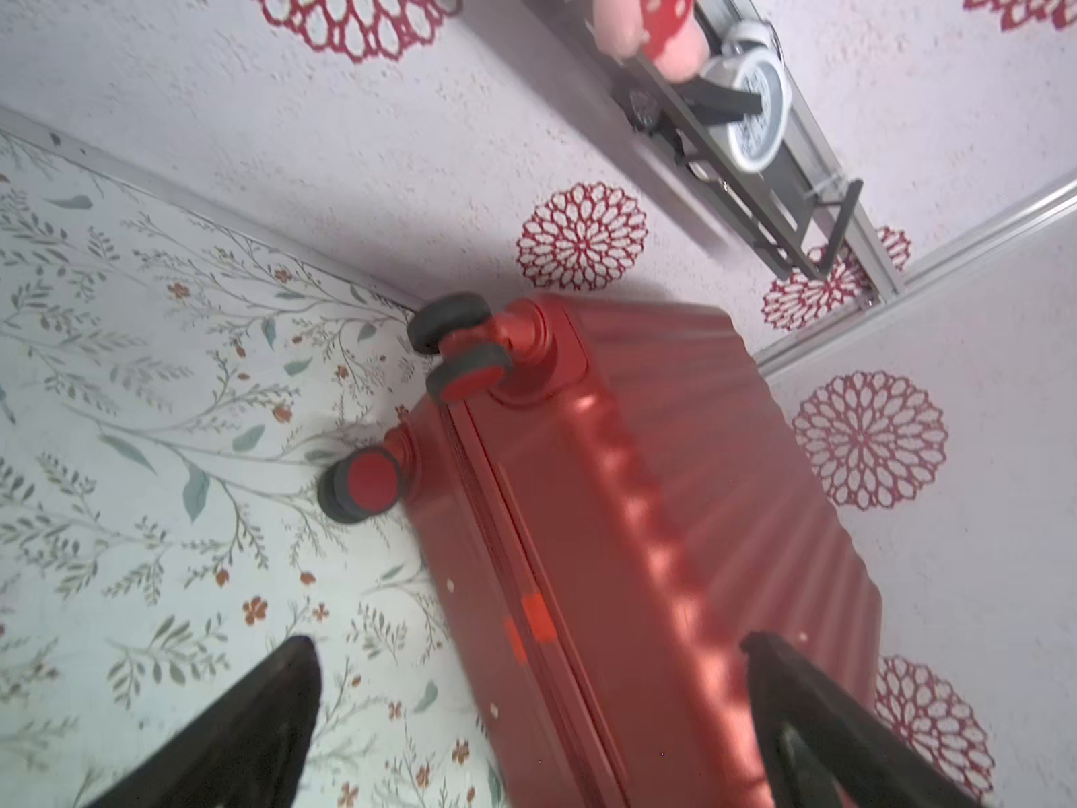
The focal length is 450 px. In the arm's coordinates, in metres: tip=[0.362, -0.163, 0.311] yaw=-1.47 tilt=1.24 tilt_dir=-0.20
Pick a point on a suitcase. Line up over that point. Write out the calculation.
Suitcase: pixel (597, 466)
Where the gripper would land: (224, 734)
Gap right in the picture: about 0.106 m
Gap up in the picture: about 0.116 m
Picture right, in the arm's axes = (cos(yaw), sin(yaw)) = (cos(-1.47), sin(-1.47)) = (0.101, -0.995)
Picture up, in the arm's axes = (-sin(yaw), cos(yaw)) = (0.995, 0.101)
Move = gap right * picture right + gap up * picture up = 0.106 * (0.101, -0.995) + 0.116 * (0.995, 0.101) = (0.126, -0.094) m
Target = tip + move = (0.362, -0.163) + (0.126, -0.094) = (0.488, -0.257) m
Distance to move = sqrt(0.126^2 + (-0.094)^2) = 0.157 m
Lined up before moving (within 0.02 m)? 0.157 >= 0.02, so no
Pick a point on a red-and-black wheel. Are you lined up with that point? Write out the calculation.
Red-and-black wheel: pixel (363, 483)
Where the gripper would land: (224, 734)
Gap right in the picture: about 0.027 m
Gap up in the picture: about 0.149 m
Picture right, in the arm's axes = (cos(yaw), sin(yaw)) = (cos(-1.47), sin(-1.47)) = (0.101, -0.995)
Picture up, in the arm's axes = (-sin(yaw), cos(yaw)) = (0.995, 0.101)
Move = gap right * picture right + gap up * picture up = 0.027 * (0.101, -0.995) + 0.149 * (0.995, 0.101) = (0.151, -0.012) m
Target = tip + move = (0.362, -0.163) + (0.151, -0.012) = (0.513, -0.175) m
Distance to move = sqrt(0.151^2 + (-0.012)^2) = 0.151 m
Lined up (within 0.02 m)? 0.151 >= 0.02, so no
